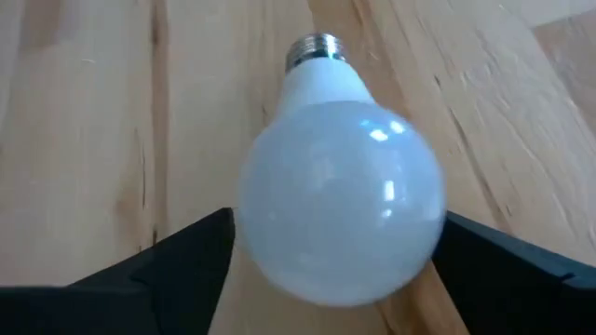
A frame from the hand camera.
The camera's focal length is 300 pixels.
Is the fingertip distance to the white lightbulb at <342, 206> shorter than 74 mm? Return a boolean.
true
